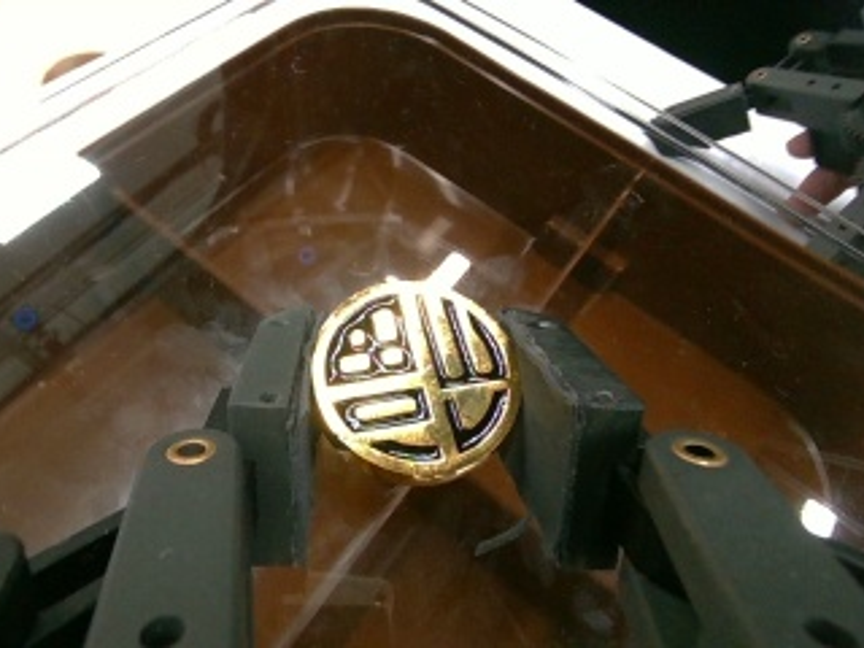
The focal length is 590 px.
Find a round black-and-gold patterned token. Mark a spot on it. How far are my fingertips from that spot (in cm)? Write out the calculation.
Where the fingertips would meet: pixel (406, 363), depth ≈ 11.4 cm
Round black-and-gold patterned token: pixel (414, 368), depth ≈ 9.3 cm
Ahead = object depth - fingertip depth = 9.3 - 11.4 = -2.1 cm
Right of the fingertips ≈ 0.0 cm
Down from the fingertips ≈ 0.0 cm
Distance = √(ahead² + right² + down²) = √((-2.1)² + 0.0² + 0.0²) = 2.1 cm
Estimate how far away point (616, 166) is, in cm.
20.4
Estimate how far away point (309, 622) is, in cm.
16.8
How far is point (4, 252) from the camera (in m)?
0.168
